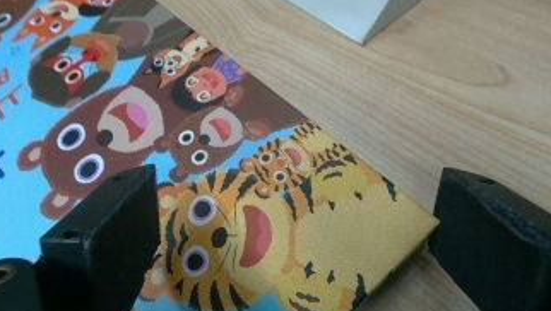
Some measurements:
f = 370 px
How far into the scene is the surface at (259,117), counting from the camera?
about 0.128 meters
What's the depth of the surface at (117,11) in this frame?
about 0.169 meters
Tell me how far into the scene the surface at (187,180) sits, measured from the camera.
about 0.118 meters
